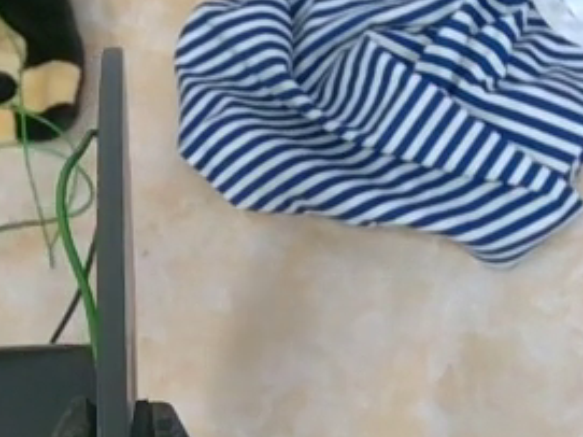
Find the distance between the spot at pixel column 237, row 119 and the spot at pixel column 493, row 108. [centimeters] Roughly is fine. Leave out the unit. 13
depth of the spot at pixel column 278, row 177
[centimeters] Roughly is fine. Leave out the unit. 49
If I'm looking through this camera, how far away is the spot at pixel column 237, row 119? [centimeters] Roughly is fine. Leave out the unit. 50
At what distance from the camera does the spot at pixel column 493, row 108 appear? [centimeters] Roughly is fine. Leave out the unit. 48
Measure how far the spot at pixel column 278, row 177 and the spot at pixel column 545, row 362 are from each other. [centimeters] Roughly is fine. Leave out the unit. 16
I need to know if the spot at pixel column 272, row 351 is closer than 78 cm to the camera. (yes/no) yes
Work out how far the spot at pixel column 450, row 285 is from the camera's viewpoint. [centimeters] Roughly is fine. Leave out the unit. 49
